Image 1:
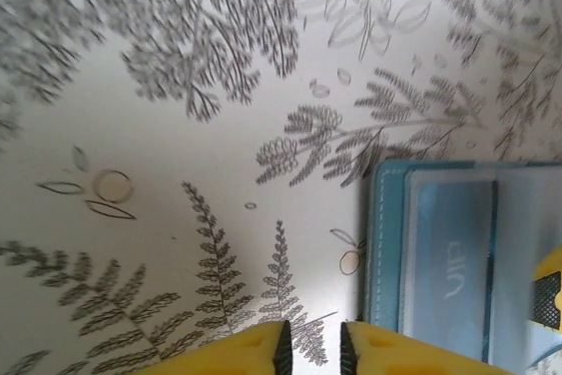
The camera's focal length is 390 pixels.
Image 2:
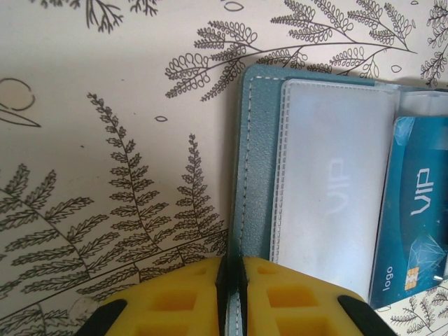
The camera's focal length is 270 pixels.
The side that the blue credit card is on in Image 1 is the right.
